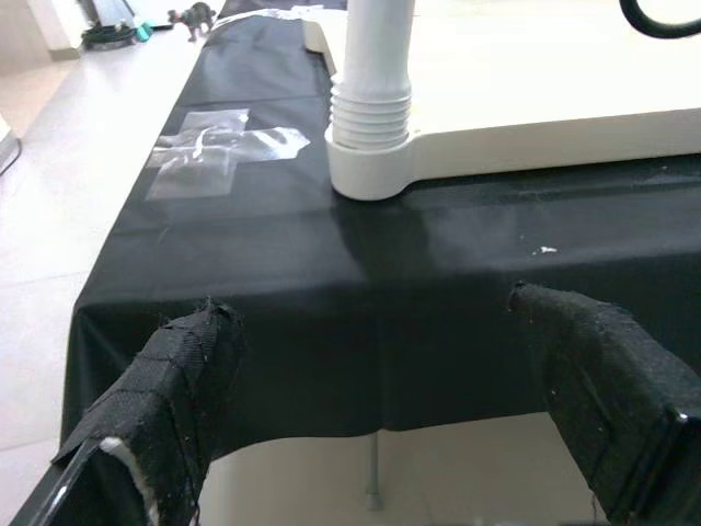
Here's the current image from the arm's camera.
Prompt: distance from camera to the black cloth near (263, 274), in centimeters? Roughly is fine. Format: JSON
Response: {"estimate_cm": 24}

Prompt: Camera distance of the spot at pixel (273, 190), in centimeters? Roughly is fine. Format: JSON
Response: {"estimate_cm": 30}

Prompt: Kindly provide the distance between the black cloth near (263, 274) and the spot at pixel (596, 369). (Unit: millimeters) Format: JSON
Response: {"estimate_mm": 184}

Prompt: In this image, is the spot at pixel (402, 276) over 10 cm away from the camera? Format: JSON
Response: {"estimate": true}

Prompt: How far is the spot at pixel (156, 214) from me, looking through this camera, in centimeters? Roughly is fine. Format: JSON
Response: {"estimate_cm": 28}

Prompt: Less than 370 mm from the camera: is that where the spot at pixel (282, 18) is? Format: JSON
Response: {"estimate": false}

